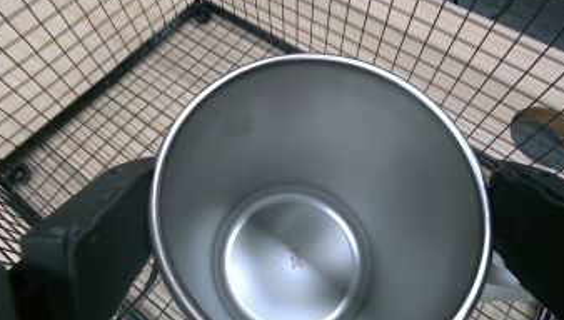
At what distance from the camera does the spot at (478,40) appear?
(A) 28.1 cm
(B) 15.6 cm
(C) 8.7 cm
A

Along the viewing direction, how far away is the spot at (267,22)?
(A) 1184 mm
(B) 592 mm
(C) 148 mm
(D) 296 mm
D

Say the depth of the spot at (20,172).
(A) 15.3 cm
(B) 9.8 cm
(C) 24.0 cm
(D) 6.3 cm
C

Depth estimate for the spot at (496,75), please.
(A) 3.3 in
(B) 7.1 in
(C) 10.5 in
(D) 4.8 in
C

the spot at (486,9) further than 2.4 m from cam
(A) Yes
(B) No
B

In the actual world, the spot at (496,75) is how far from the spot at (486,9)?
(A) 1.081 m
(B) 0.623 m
A

